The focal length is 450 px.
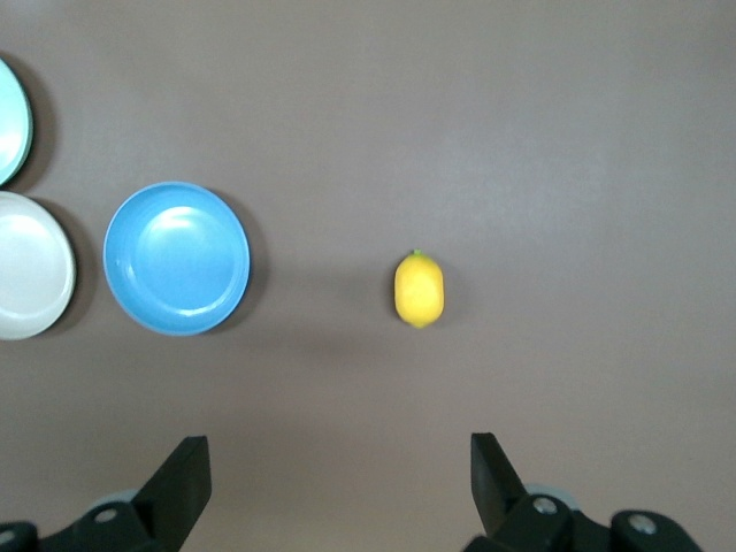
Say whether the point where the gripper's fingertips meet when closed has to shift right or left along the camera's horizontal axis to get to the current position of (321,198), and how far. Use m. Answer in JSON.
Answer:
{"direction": "left", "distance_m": 0.052}

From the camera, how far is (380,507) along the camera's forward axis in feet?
1.99

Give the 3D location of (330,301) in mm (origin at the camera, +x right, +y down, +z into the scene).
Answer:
(-53, 31, 583)

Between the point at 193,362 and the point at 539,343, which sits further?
the point at 193,362

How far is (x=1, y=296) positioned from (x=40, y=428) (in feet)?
0.66

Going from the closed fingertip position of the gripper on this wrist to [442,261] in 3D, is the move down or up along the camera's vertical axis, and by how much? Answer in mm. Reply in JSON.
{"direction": "up", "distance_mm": 80}

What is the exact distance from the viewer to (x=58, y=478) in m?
0.65

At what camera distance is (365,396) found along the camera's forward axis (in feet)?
1.94

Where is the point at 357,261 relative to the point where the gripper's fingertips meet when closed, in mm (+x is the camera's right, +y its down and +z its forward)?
(-7, -81, 410)

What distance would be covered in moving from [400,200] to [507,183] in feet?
0.43

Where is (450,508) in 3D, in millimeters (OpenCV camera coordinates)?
(107, 312, 597)

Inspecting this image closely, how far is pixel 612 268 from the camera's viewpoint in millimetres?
542

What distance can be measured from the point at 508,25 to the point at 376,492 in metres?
0.62

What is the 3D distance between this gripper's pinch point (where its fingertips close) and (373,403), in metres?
0.44

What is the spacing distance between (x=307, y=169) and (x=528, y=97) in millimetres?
283

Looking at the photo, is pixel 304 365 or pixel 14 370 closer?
pixel 304 365

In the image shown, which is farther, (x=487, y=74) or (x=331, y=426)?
(x=331, y=426)

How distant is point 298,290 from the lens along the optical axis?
586 mm

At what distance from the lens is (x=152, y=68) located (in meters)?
0.57

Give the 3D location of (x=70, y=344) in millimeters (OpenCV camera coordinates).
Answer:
(-427, 95, 628)

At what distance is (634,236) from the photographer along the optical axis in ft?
1.75

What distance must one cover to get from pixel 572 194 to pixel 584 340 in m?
0.18

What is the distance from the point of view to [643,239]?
0.53m

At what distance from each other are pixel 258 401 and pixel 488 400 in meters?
0.31

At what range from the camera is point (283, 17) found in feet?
1.80
